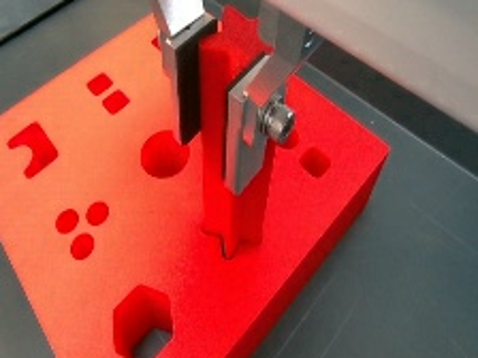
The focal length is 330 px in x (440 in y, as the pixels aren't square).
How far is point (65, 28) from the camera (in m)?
0.407
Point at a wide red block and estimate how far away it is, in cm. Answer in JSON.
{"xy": [94, 209], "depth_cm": 22.1}
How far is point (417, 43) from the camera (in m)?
0.062
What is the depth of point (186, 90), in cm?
14.1
